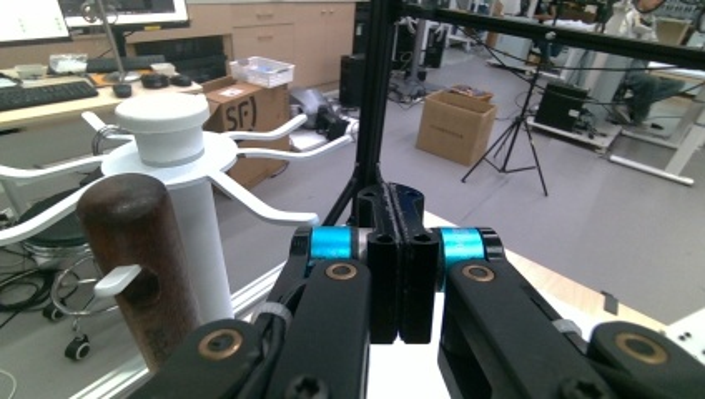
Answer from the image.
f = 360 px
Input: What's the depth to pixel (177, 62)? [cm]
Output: 229 centimeters.
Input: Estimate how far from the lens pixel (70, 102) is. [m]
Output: 1.22 meters.
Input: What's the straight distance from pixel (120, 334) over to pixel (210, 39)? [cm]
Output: 197 centimeters.
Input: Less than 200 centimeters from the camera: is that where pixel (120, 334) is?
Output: Yes.
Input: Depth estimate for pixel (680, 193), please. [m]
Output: 2.30 meters.
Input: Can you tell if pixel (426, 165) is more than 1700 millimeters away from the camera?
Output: Yes.
